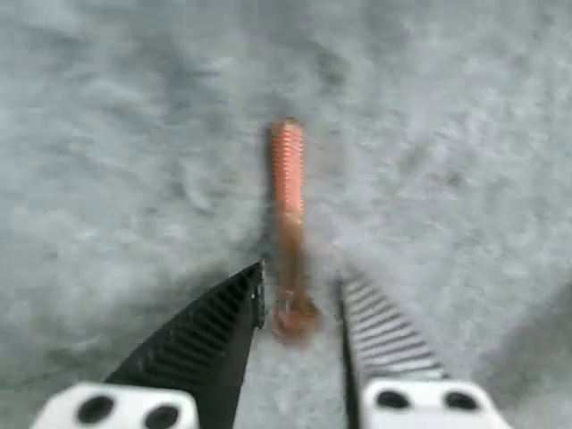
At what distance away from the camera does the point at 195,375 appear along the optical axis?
8.3 centimetres

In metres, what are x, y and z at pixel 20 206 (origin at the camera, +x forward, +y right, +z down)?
(0.125, -0.083, -0.003)

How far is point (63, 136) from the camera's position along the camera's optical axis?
118mm

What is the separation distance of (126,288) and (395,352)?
0.100m

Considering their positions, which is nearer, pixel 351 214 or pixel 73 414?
pixel 73 414

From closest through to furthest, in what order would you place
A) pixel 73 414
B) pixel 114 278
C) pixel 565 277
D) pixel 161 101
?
pixel 73 414 → pixel 161 101 → pixel 114 278 → pixel 565 277

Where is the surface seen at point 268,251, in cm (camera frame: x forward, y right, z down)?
(15.2, -0.7, 1.4)

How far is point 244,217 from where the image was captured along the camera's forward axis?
14.3 cm

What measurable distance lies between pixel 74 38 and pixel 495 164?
14.7cm

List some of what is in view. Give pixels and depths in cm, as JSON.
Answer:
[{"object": "bolt", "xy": [289, 197], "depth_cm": 13.9}]

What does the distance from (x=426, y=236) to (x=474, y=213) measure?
21mm

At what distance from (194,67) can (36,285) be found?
0.303 feet

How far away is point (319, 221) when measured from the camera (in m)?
0.150

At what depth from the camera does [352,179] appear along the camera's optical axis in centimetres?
14.5

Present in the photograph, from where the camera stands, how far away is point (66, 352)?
155 millimetres

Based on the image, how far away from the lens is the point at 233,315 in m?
0.106

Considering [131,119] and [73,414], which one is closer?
[73,414]

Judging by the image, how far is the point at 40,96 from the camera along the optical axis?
0.112 meters
